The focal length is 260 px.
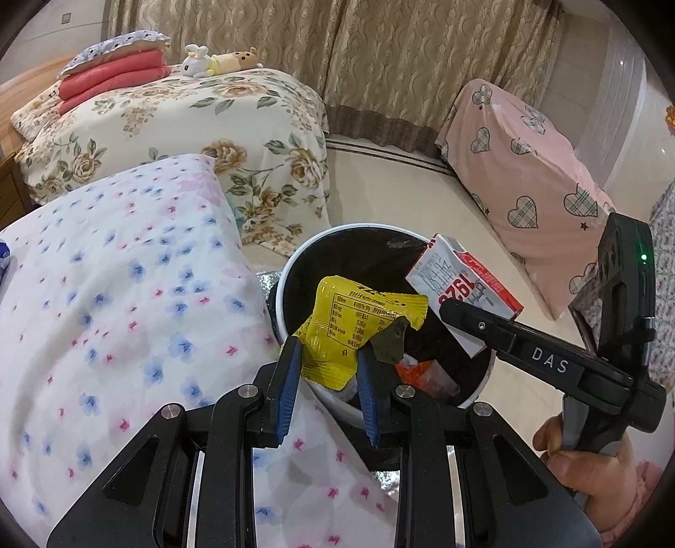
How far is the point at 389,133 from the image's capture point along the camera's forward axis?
1.729 metres

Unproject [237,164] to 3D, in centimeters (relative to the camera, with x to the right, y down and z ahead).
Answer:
(-26.4, -34.0, 70.1)

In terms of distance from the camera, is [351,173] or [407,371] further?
[351,173]

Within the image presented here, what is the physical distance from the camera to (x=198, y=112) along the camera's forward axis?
23.70 inches

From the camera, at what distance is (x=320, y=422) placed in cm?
12.7

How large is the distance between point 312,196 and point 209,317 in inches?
26.61

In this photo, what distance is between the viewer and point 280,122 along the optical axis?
65.9 centimetres

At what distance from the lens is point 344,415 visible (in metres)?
0.147

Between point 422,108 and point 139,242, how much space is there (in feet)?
6.729

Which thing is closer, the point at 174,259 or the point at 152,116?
the point at 174,259

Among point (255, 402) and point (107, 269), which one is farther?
point (107, 269)

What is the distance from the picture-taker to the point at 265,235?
0.867m

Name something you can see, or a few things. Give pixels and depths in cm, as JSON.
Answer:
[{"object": "pink heart-print cover", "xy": [519, 168], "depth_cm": 102.6}, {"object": "floral-covered bed", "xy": [177, 122], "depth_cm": 60.2}]

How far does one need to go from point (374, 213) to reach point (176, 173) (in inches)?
38.48

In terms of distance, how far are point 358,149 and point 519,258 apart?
48.85 inches

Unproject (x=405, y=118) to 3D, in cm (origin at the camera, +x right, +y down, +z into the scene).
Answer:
(60.0, -119.2, 162.6)

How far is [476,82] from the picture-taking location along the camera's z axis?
4.087 ft

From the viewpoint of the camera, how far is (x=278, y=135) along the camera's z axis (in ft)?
2.202
